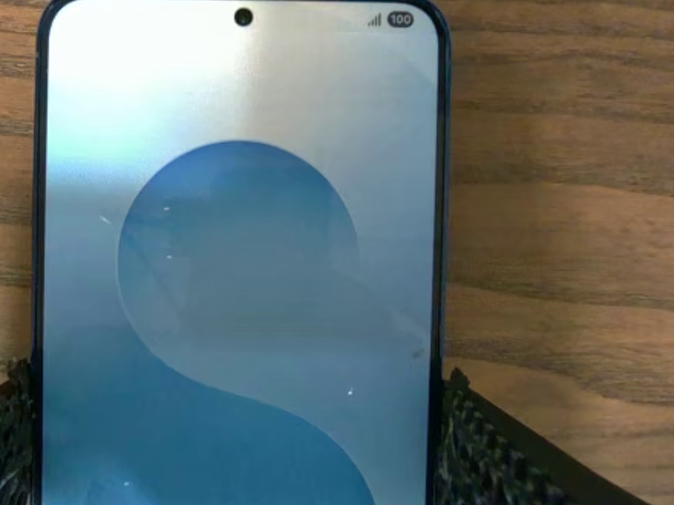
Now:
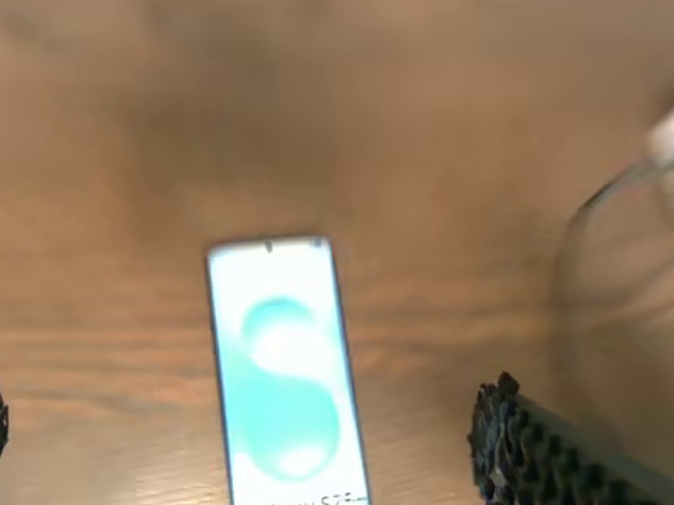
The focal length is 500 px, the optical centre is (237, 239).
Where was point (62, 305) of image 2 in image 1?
out of view
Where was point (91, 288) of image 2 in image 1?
out of view
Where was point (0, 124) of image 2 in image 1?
out of view
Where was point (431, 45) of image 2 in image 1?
out of view
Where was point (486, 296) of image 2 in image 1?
out of view
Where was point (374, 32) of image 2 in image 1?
out of view
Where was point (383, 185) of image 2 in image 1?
out of view
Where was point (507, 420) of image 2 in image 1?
on the gripper
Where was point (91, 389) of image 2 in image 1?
out of view
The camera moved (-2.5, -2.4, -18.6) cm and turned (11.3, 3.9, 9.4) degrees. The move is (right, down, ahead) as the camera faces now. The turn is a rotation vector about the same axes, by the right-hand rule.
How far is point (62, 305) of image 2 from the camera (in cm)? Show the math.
Same point in image 1: out of view, so can't triangulate
Depth ≈ 27.0 cm
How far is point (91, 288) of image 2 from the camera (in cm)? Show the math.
Same point in image 1: out of view, so can't triangulate
Depth ≈ 27.4 cm
